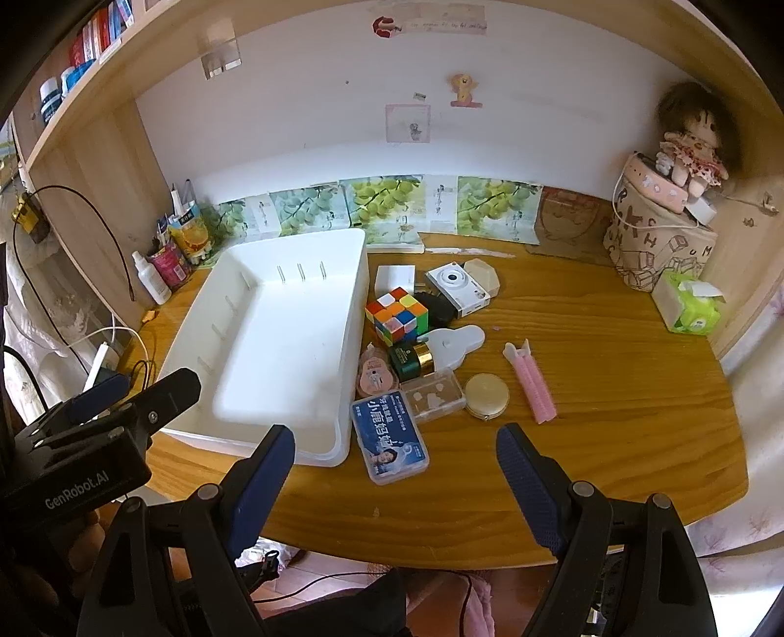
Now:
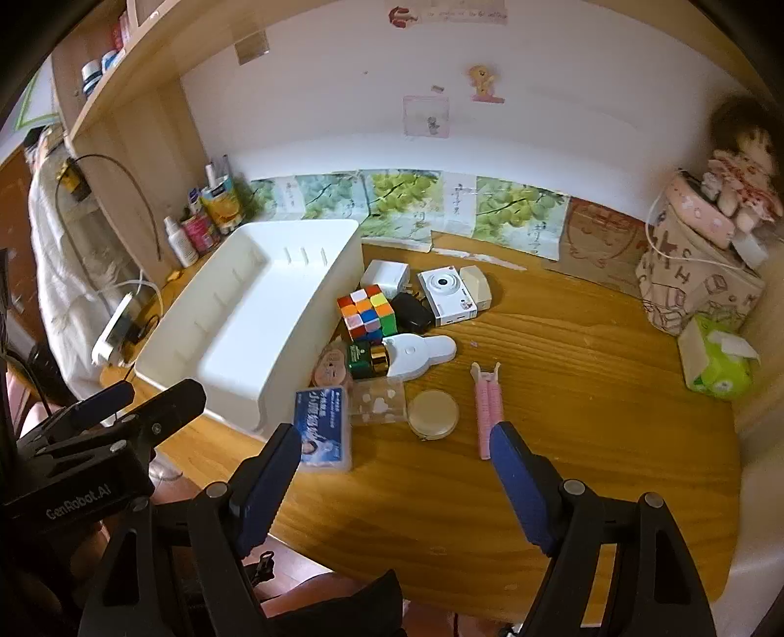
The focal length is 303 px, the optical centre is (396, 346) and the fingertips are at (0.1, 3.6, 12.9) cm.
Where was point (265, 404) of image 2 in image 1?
[339, 423]
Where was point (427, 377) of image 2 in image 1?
[465, 365]
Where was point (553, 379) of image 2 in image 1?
[569, 346]
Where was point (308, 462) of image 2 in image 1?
[393, 470]
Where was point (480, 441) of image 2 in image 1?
[533, 410]
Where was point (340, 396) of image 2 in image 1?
[401, 399]
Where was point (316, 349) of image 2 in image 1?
[356, 359]
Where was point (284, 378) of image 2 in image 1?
[345, 394]
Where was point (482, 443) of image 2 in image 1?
[535, 411]
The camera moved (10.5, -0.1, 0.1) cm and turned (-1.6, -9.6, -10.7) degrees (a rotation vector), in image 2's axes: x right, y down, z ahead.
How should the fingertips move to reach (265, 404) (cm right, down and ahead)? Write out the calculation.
Same point in image 1: (339, 423)
Lens distortion: too large to triangulate
Depth ~ 26.2 cm
Right of the camera ~ -12.3 cm
Down from the camera ~ 5.4 cm
Offset = (right, down, depth) - fingertips = (-12.3, 5.4, 26.2) - (0.1, 3.6, 12.9) = (-12.4, 1.8, 13.3) cm
Between the fingers? no
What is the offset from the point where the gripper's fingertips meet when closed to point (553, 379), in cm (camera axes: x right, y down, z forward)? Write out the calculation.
Same point in image 1: (569, 346)
Lens distortion: too large to triangulate
Depth ~ 32.1 cm
Right of the camera ~ 18.5 cm
Down from the camera ~ 3.9 cm
Offset = (right, down, depth) - fingertips = (18.5, 3.9, 32.1) - (0.1, 3.6, 12.9) = (18.4, 0.3, 19.2) cm
Between the fingers? no
